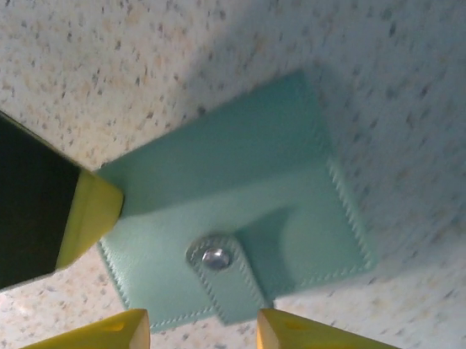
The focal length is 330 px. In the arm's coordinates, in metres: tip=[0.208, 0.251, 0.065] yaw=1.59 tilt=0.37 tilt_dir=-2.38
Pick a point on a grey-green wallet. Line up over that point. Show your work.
Grey-green wallet: pixel (240, 218)
Going straight down, the gripper lands at: (225, 277)
Gap right in the image: about 0.005 m
Gap up in the image: about 0.023 m
Image right, in the arm's axes = (cos(yaw), sin(yaw)) = (cos(1.59), sin(1.59)) = (-0.019, 1.000)
Image up, in the arm's axes = (-sin(yaw), cos(yaw)) = (-1.000, -0.019)
Move = gap right * image right + gap up * image up = 0.005 * (-0.019, 1.000) + 0.023 * (-1.000, -0.019) = (-0.023, 0.005) m
Target = tip + move = (0.208, 0.251) + (-0.023, 0.005) = (0.185, 0.256) m
Length of the move = sqrt((-0.023)^2 + 0.005^2) = 0.024 m
Lined up before moving (within 0.02 m)? 0.024 >= 0.02, so no
